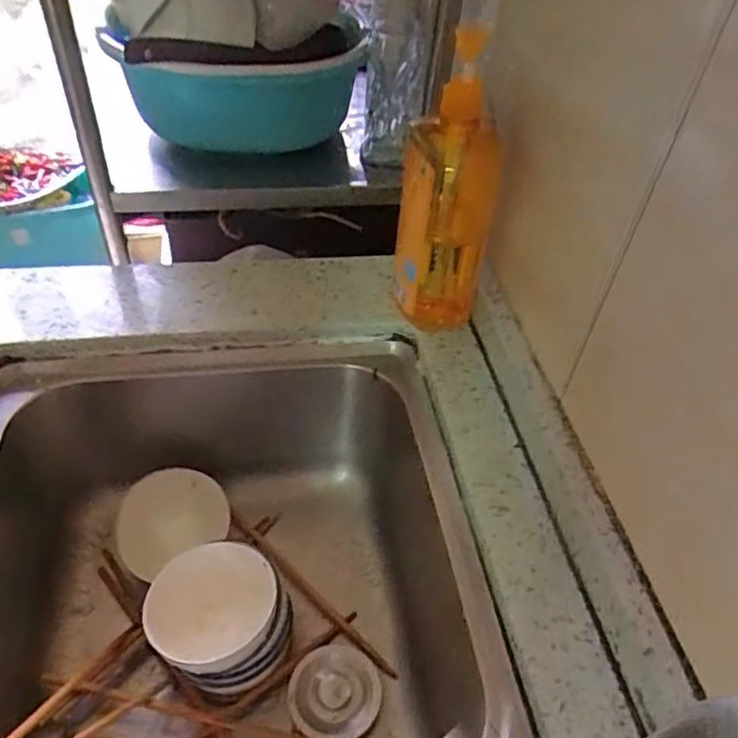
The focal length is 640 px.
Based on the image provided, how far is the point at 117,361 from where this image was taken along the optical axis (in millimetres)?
611

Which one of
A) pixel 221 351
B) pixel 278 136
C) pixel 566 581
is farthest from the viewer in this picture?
pixel 278 136

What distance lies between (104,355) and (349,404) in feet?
0.825

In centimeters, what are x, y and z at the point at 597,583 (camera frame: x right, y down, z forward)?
(15.7, 14.8, 43.8)

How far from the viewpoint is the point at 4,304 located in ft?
2.035

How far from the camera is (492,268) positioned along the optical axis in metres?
0.617

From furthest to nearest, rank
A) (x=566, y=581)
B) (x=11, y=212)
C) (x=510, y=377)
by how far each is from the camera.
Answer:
(x=11, y=212)
(x=510, y=377)
(x=566, y=581)

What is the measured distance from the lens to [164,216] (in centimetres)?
74.0

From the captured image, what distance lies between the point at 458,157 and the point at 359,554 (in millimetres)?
422

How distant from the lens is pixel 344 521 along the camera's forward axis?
714 mm

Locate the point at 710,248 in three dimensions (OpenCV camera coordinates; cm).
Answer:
(39.3, -13.9, 73.3)

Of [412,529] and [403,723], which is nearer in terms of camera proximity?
[403,723]

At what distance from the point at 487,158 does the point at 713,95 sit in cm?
24.7

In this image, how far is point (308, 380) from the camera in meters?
0.655

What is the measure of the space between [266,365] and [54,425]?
210 mm

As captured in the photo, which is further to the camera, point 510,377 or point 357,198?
point 357,198

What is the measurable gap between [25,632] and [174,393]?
26.4 cm

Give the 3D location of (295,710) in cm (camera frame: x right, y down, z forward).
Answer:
(-6.6, 30.7, 57.1)

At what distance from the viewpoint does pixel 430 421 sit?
2.016 ft

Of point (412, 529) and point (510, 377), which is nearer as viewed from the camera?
point (510, 377)

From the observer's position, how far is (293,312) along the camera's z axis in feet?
2.112

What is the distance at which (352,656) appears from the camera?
1.994ft

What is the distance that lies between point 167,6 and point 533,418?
1.933 feet
